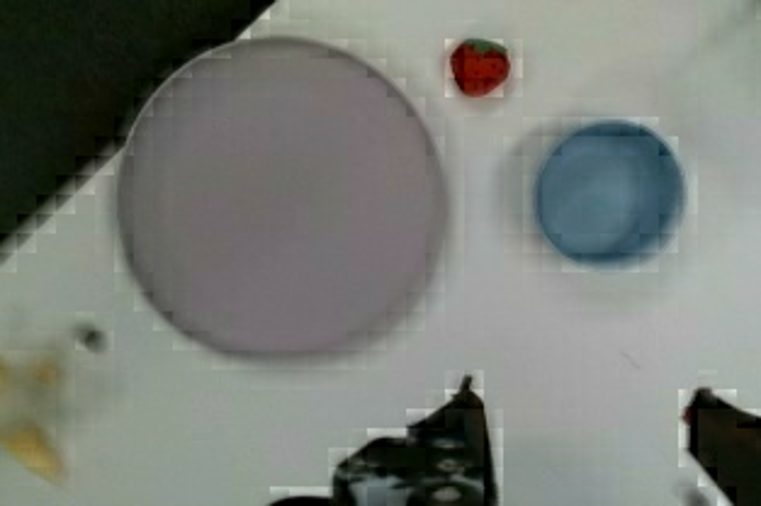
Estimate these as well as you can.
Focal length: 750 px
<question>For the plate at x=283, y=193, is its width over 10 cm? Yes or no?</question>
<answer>Yes</answer>
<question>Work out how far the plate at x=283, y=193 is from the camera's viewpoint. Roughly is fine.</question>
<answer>Roughly 23 in</answer>
